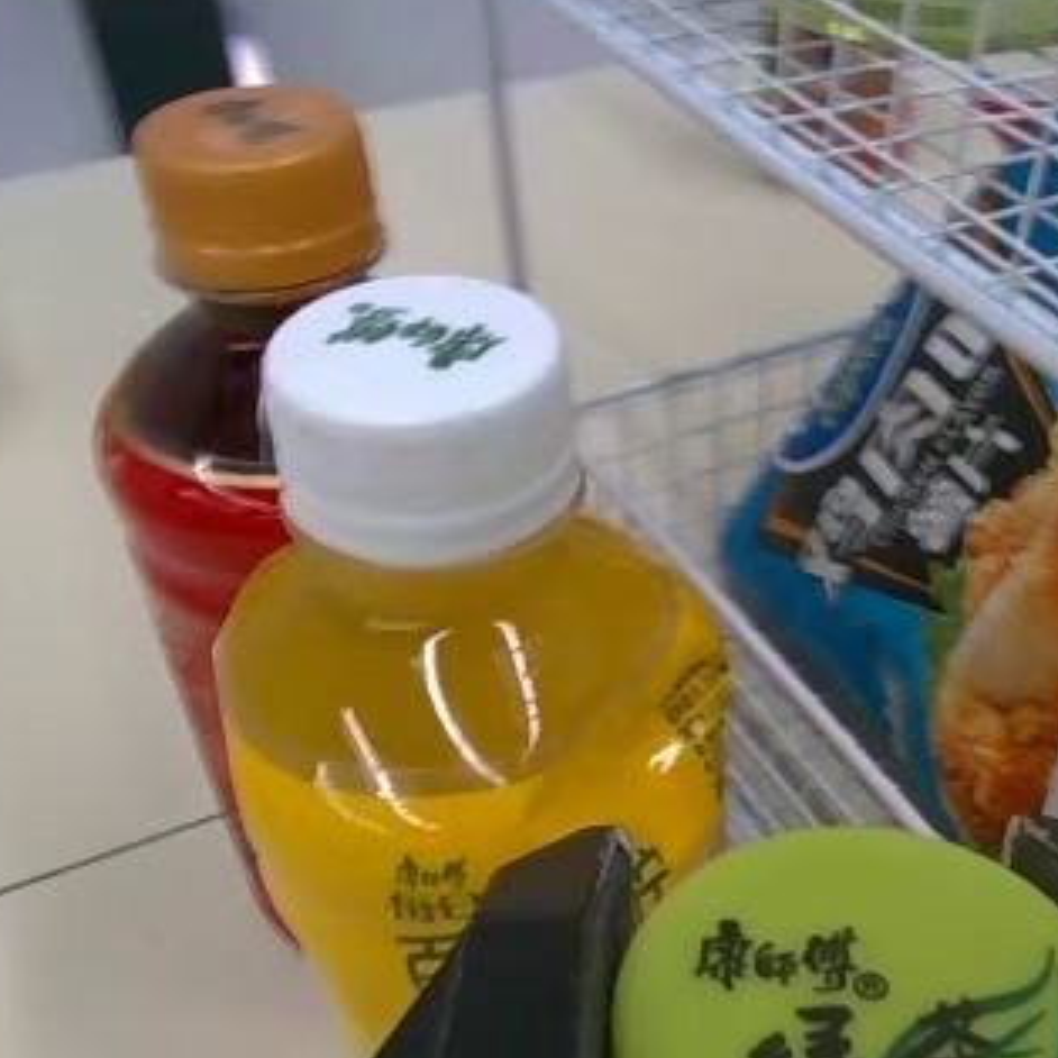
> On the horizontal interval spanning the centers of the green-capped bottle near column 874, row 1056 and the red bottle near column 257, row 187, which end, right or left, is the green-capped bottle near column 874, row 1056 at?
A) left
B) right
B
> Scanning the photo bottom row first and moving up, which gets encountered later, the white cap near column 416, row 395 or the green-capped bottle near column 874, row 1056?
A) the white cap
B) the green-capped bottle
A
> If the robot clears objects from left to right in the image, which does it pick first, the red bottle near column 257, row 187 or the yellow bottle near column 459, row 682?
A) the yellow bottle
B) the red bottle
B
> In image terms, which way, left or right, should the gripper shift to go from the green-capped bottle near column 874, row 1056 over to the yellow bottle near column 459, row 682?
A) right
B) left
B
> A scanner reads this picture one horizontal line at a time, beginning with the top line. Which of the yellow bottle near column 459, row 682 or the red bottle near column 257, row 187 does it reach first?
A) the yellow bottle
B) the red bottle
B
